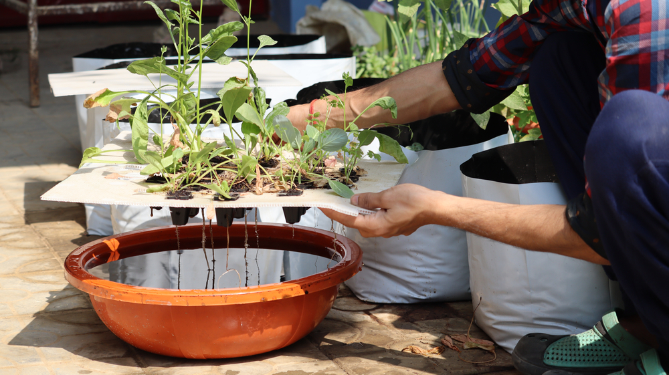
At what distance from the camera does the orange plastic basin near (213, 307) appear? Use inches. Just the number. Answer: 55
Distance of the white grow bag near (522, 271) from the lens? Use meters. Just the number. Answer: 1.48
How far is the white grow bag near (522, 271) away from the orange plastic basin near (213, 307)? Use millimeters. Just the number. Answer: 480
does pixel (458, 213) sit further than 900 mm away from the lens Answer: Yep
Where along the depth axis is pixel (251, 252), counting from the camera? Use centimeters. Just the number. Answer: 166
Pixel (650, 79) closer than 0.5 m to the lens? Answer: Nope
